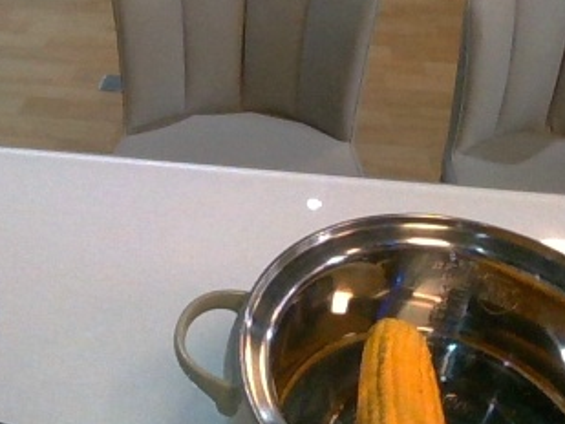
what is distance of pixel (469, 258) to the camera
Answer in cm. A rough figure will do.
48 cm
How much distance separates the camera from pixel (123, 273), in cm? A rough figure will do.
64 cm
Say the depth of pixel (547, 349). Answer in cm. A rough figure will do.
47 cm
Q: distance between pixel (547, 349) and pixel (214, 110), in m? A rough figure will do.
1.08 m
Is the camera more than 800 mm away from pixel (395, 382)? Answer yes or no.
No
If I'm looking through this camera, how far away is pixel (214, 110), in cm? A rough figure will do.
146 cm
